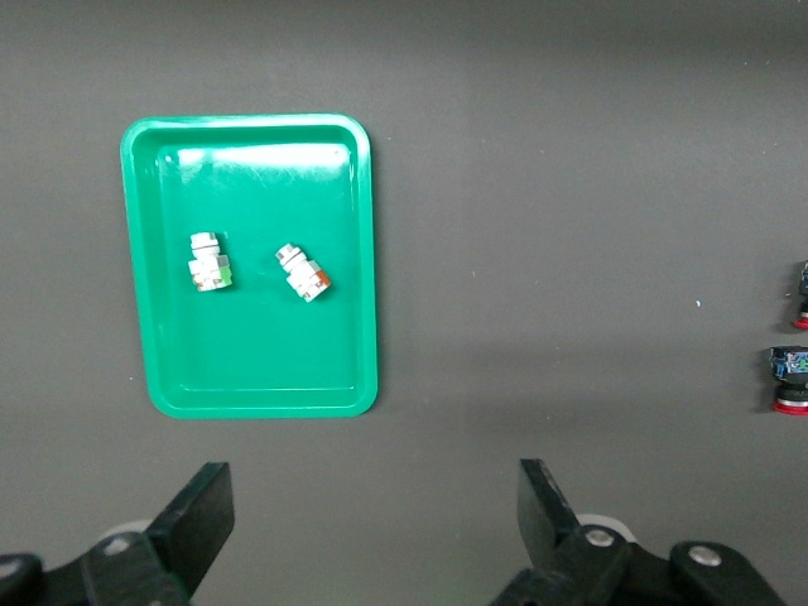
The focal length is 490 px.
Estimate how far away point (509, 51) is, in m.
0.517
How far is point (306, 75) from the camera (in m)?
0.523
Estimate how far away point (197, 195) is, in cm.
54.5
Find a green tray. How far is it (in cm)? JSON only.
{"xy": [245, 350], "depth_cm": 57.6}
